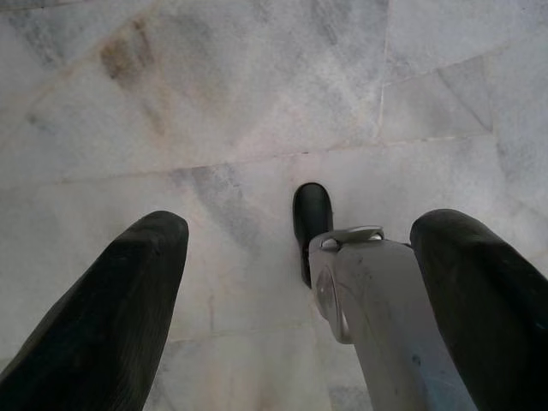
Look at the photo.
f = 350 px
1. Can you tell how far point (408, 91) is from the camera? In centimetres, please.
61.2 centimetres
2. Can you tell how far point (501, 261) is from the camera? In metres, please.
0.069 metres
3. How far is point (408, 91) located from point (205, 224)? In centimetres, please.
43.1 centimetres
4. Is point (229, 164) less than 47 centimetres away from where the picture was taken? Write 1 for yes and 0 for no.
0
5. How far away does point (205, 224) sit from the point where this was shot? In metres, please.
0.628 metres
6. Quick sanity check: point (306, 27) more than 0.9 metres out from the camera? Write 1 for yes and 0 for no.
0
